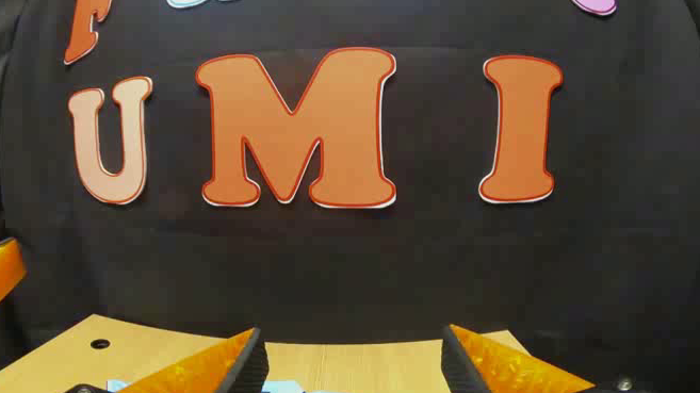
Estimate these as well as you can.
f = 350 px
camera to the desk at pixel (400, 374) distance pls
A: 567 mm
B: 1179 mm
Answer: A
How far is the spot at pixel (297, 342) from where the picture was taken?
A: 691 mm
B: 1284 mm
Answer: A
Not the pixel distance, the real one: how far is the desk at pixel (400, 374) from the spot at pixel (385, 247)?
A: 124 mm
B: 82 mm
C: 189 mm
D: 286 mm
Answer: D
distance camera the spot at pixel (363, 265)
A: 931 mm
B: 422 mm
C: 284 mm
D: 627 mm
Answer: D
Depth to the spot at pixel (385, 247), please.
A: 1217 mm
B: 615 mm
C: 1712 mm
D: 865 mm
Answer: B
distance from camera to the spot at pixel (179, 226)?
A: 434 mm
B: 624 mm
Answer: B
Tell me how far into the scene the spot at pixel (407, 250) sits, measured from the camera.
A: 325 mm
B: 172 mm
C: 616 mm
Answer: C
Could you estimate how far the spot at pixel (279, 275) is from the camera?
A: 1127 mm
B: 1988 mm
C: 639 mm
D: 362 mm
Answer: C
